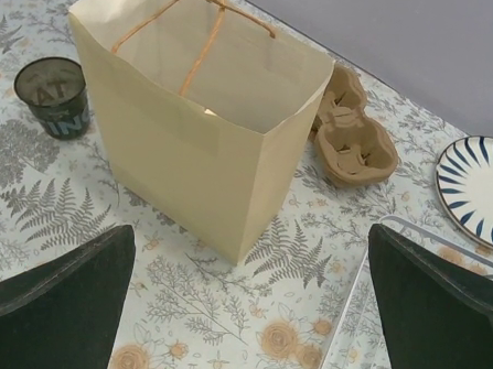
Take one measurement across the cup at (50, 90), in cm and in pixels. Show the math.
True span ≈ 10.9 cm
Edges: (46, 57), (57, 138)
Apparent span = sqrt((57 - 46)^2 + (138 - 57)^2) = 82 px
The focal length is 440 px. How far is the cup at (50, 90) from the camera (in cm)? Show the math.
Distance = focal length * true span / apparent span = 440 * 10.9 / 82 = 58.5 cm
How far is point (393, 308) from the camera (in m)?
0.12
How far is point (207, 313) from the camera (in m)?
0.52
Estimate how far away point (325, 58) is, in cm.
37.9
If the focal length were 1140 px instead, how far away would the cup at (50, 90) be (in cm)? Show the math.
Distance = focal length * true span / apparent span = 1140 * 10.9 / 82 = 151.5 cm
